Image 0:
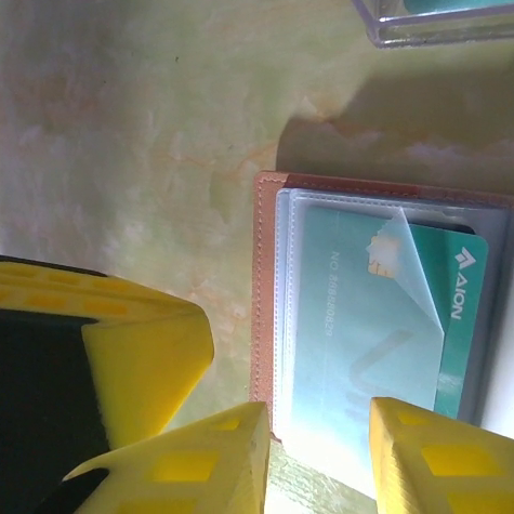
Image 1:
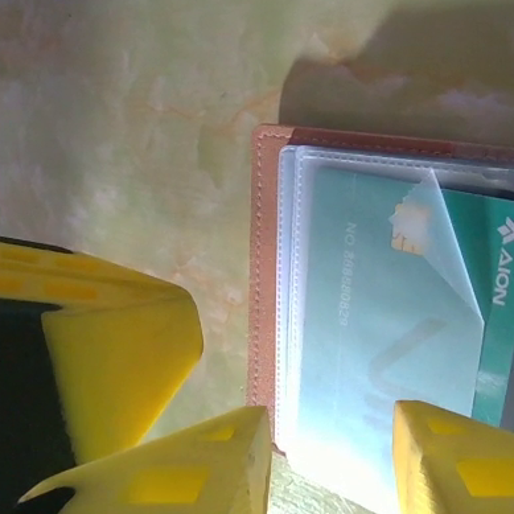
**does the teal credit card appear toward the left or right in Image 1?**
Right.

